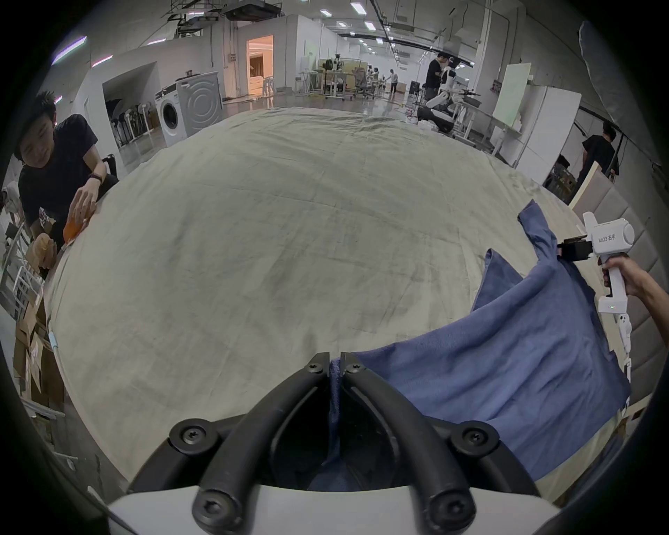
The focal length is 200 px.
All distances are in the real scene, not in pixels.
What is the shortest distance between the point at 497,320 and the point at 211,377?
259 mm

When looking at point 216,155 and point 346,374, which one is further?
point 216,155

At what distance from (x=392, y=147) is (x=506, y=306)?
17.06 inches

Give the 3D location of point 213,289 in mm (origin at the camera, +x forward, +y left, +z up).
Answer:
(166, 115, -21)

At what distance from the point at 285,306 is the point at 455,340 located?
148mm

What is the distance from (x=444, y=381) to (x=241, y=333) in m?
0.170

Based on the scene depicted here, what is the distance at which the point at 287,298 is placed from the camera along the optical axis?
16.8cm

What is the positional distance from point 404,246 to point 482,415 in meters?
0.191

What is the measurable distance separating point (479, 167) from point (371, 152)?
0.383m

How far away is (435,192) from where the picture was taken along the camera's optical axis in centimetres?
30.2

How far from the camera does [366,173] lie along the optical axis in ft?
1.032

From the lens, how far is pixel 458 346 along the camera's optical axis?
0.138 m

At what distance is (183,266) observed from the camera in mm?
177

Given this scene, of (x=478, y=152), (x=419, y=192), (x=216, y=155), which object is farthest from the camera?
(x=478, y=152)

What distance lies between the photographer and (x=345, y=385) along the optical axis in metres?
0.082

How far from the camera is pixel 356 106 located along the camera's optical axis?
10.910 feet

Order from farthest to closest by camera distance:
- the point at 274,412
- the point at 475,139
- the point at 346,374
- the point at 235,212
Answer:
1. the point at 475,139
2. the point at 235,212
3. the point at 346,374
4. the point at 274,412

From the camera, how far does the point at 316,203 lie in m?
0.250

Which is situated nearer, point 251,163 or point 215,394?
point 215,394

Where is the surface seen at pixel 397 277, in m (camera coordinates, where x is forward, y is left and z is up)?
(0.190, -0.062, -0.010)

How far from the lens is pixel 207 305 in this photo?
156 mm

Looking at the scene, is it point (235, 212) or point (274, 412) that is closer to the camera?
point (274, 412)

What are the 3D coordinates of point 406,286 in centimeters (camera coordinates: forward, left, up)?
(18.5, -7.0, -1.8)
